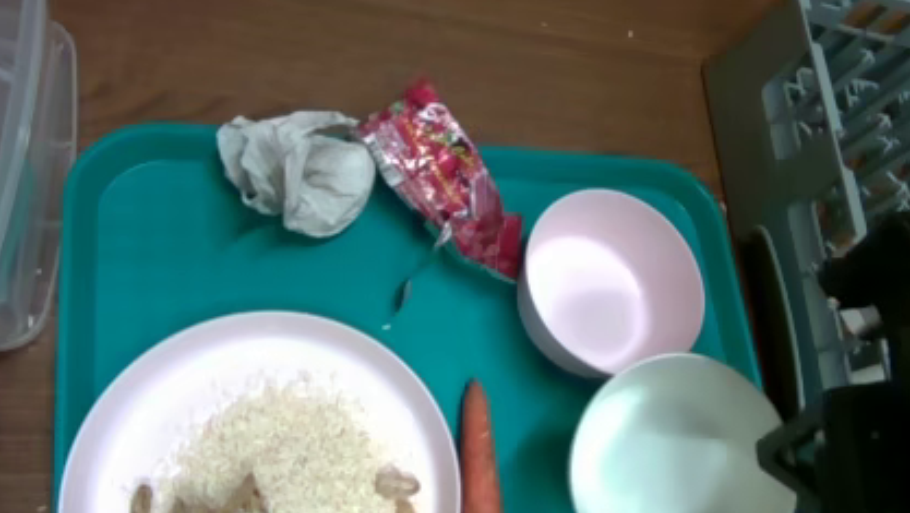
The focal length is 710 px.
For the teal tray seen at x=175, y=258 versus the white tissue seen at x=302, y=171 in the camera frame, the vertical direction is down.
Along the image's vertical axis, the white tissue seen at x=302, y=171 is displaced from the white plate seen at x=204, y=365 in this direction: up.
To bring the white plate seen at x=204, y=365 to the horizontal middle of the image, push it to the right.
